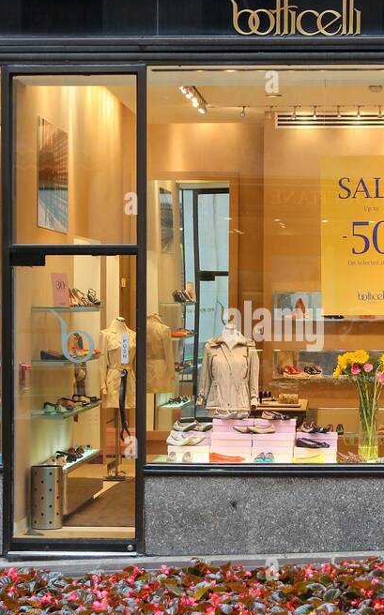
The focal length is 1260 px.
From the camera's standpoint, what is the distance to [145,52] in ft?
32.7

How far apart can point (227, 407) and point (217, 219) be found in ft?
5.11

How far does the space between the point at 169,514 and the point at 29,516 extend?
117cm

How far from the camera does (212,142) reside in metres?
10.4

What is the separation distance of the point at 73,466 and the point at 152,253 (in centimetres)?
185

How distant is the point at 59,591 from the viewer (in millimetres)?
6145

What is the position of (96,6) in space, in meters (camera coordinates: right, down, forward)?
(-0.74, -2.34, 9.94)

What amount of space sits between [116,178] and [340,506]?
3162mm

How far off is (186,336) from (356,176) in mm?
1933

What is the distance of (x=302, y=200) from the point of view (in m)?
10.5

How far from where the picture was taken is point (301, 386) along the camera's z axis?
407 inches

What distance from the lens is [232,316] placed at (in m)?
10.4

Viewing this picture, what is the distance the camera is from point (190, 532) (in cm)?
978

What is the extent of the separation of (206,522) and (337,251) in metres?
2.49

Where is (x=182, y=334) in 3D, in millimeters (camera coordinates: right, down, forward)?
(-76, 220, 10294)

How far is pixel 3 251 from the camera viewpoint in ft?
33.0

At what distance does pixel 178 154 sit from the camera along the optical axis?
404 inches

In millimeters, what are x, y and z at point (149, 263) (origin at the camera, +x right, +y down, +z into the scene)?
(-334, -346, 10088)
